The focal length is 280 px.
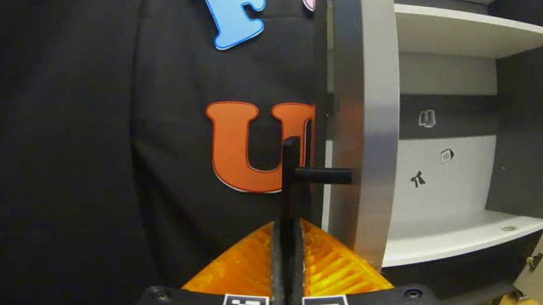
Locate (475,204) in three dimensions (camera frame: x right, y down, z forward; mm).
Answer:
(502, 178, 558)

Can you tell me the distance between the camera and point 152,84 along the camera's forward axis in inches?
29.22

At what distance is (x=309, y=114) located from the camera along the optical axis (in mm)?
761

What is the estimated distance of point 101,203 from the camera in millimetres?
628

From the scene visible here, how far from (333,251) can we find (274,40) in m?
0.756

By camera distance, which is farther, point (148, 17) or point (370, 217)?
point (148, 17)

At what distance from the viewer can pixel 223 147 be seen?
31.21 inches

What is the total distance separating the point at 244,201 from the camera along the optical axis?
82.1 cm

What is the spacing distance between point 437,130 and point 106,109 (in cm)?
80.9

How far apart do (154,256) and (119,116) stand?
551mm

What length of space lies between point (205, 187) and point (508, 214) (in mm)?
822

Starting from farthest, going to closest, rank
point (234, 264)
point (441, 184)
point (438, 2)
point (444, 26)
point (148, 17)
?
point (148, 17)
point (441, 184)
point (438, 2)
point (444, 26)
point (234, 264)

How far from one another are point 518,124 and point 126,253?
1088 mm

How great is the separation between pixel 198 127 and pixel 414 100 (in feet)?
1.907

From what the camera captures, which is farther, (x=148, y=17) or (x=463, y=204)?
(x=148, y=17)

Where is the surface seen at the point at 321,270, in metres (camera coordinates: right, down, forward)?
(0.017, 0.051, 0.095)

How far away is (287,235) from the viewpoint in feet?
0.410

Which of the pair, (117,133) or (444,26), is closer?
(444,26)

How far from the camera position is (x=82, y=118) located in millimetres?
554

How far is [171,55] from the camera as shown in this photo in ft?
2.436

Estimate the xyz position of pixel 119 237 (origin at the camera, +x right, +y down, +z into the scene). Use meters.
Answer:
(-0.434, 0.299, 0.685)

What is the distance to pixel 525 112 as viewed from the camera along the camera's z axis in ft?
1.333

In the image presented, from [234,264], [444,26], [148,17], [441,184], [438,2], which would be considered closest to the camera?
[234,264]
